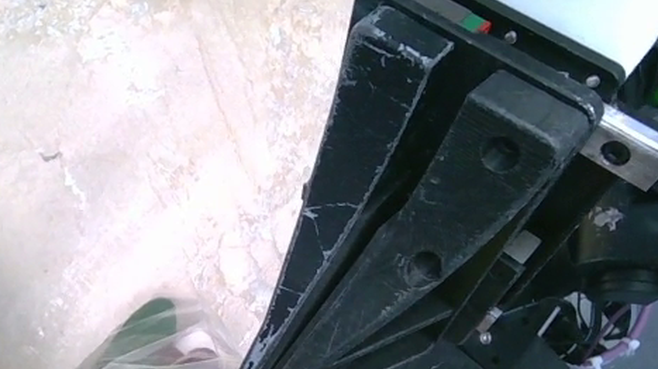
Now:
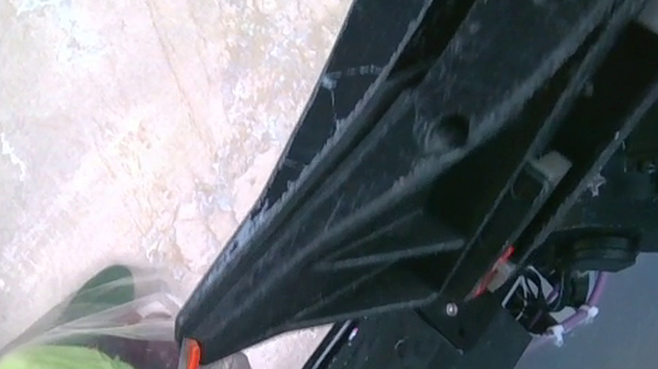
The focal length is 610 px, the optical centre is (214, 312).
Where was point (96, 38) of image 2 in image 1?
[152, 82]
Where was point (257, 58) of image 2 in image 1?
[300, 98]
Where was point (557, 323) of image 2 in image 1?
[596, 354]
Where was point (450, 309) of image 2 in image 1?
[483, 337]
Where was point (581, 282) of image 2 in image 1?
[621, 314]
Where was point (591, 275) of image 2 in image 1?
[633, 307]
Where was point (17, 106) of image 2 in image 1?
[80, 143]
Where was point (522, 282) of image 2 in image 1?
[559, 312]
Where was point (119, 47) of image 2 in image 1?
[172, 89]
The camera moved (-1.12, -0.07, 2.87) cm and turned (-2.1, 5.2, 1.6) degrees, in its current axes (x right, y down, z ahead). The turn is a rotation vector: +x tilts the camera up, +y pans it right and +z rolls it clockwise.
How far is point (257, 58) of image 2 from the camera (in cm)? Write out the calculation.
Match in image 1: (300, 98)
Lens distortion: small
Corrected for the turn = (300, 98) rotated by (2.1, -5.2, -1.6) degrees = (239, 73)
Parallax in x = 239 − 257 = -18 px
Pixels from centre = 239 − 214 = 25 px
Depth = (focal length × move right − pixels from centre × move ahead) ÷ parallax = (610 × (-1.12) − 25 × 2.87) ÷ (-18) = (-683.2 − 71.75) ÷ (-18) = -754.95 ÷ (-18) = 41.9 cm
